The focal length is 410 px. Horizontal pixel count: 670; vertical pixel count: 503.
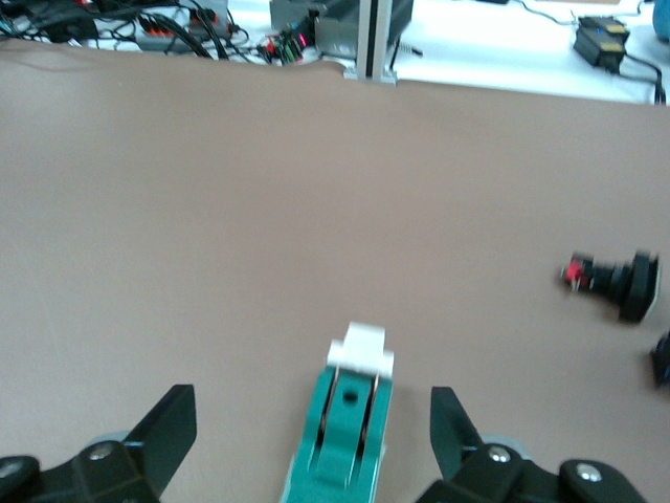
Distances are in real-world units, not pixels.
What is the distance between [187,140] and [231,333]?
0.286 m

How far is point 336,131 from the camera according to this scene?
505 millimetres

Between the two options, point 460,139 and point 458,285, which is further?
point 460,139

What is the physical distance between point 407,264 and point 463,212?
0.319ft

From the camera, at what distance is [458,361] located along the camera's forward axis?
28.7cm

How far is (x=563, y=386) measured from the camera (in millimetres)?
275

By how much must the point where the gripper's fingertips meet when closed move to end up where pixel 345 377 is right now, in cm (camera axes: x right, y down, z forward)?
(1.5, 0.6, 6.2)

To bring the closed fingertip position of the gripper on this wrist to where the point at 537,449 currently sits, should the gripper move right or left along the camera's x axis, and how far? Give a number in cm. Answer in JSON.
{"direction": "right", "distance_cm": 13.2}

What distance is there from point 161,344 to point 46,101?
0.463m

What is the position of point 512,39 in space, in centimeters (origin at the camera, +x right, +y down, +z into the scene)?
(34.2, -42.5, 78.9)

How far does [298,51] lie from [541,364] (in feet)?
1.988

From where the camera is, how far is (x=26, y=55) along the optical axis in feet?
2.166

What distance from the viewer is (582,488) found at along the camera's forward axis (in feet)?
0.301

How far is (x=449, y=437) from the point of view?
123 mm

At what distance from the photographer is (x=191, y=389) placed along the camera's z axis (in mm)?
151

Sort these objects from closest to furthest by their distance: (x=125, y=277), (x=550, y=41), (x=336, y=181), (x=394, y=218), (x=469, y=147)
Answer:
(x=125, y=277) → (x=394, y=218) → (x=336, y=181) → (x=469, y=147) → (x=550, y=41)

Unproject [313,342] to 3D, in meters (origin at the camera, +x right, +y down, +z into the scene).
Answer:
(-0.018, 0.062, 0.294)

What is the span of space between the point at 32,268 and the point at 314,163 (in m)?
0.281

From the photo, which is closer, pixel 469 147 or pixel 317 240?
pixel 317 240

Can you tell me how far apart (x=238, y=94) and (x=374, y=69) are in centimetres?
20.2

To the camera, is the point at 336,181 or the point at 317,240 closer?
the point at 317,240

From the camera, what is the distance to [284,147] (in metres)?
0.477

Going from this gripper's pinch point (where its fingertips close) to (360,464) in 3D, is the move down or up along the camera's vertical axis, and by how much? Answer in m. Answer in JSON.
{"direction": "down", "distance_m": 0.046}

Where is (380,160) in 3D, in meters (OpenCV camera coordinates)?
(0.048, -0.108, 0.462)

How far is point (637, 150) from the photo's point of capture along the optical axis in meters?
0.493

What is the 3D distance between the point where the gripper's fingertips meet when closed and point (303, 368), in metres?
0.117

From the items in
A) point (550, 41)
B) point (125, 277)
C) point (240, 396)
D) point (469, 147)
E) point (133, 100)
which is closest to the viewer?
point (240, 396)
